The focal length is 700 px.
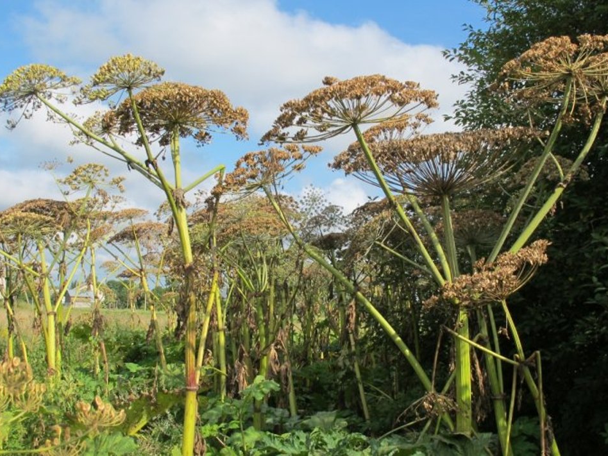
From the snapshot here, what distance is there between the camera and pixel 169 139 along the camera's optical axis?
17.7 feet

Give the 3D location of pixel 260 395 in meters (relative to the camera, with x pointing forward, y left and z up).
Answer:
(6.00, 0.38, -1.44)

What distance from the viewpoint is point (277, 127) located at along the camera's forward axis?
582cm

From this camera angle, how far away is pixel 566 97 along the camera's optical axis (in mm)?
5283

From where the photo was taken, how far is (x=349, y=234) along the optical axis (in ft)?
24.1

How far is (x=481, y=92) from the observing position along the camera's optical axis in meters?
8.25

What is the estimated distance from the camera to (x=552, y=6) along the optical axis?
7.48m

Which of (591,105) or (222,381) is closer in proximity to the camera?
(591,105)

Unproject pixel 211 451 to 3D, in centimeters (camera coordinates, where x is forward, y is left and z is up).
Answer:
(650, 87, -209)

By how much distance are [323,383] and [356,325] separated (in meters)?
1.44

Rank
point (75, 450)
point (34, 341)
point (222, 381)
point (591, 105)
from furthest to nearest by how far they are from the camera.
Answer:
point (34, 341) > point (222, 381) > point (591, 105) > point (75, 450)

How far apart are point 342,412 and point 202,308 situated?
2.19 m

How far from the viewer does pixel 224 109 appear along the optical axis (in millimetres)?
5355

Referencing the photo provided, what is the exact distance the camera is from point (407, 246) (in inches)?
307

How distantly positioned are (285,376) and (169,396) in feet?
4.90

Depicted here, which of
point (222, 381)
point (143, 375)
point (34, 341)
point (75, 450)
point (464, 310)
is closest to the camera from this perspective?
point (75, 450)

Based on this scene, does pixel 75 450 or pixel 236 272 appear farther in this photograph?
pixel 236 272

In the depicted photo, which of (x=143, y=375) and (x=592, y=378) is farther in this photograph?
(x=143, y=375)

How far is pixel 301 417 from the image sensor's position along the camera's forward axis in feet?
26.0

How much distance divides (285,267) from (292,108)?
11.4 ft

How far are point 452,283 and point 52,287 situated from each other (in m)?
5.84

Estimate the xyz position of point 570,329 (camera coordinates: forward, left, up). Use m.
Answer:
(6.44, -2.41, -0.92)

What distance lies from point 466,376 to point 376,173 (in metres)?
1.62
